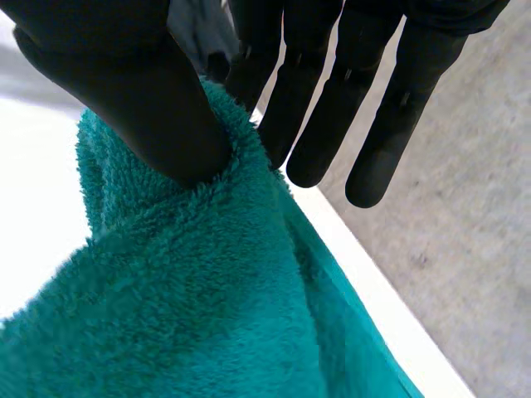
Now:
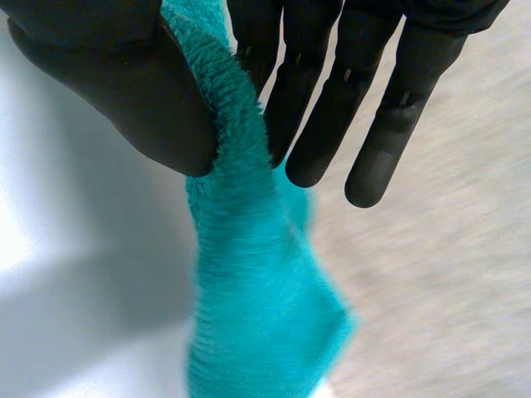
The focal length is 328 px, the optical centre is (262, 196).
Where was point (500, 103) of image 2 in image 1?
out of view
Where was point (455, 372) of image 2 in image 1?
out of view
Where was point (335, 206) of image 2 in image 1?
[499, 259]
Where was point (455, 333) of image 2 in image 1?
out of view
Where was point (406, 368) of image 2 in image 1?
out of view
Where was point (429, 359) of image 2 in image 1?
out of view
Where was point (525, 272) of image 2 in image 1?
out of view
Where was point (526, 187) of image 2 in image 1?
out of view
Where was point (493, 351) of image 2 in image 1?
out of view
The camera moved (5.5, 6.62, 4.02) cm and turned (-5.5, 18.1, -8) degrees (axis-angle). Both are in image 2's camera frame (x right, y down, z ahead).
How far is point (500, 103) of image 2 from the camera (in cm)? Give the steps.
Match in image 1: out of view, so can't triangulate
Depth by eye ≈ 48.8 cm
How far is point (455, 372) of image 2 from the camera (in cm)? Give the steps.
Match in image 1: out of view, so can't triangulate
Depth by eye ≈ 50.4 cm
